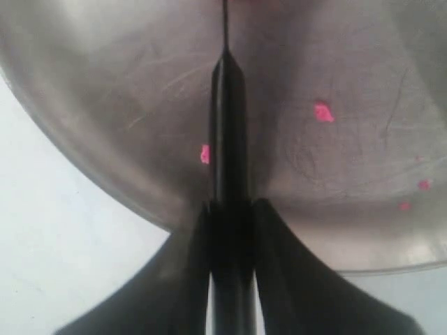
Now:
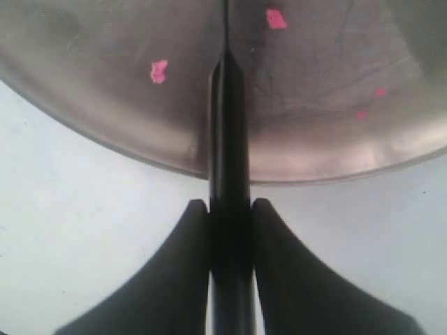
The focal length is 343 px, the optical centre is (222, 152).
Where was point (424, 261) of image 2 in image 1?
out of view
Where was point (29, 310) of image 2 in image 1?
out of view
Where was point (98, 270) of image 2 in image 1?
out of view
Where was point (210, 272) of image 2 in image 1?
on the gripper
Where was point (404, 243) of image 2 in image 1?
out of view
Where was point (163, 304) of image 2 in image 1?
on the gripper
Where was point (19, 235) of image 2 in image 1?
[51, 307]
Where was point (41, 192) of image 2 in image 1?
[78, 266]
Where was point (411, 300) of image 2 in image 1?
out of view
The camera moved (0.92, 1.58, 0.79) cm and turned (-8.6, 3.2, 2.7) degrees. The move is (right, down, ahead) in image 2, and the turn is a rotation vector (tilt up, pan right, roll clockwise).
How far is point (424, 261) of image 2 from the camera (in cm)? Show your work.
Same point in image 1: out of view, so can't triangulate
Estimated depth ≈ 18.6 cm
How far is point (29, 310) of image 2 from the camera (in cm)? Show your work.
Same point in image 1: out of view, so can't triangulate
Estimated depth ≈ 22.0 cm
